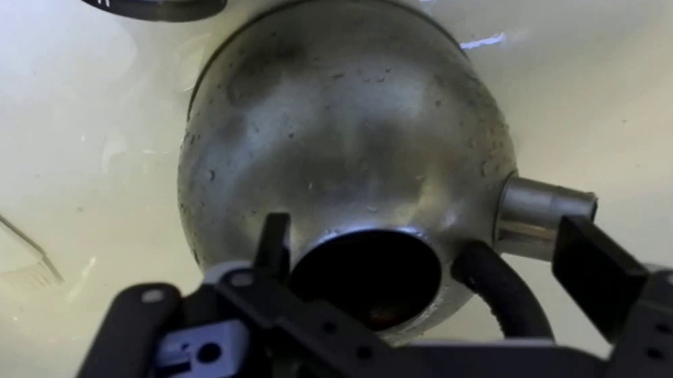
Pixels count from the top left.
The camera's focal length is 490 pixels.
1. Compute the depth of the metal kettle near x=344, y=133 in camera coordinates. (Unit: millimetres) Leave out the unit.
199
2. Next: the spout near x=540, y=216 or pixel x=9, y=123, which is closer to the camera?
spout near x=540, y=216
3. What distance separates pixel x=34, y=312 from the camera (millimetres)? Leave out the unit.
395
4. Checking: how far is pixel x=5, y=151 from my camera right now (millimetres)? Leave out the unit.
307
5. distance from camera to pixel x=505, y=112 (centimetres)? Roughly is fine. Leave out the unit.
33
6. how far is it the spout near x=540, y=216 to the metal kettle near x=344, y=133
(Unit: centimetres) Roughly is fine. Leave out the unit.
10
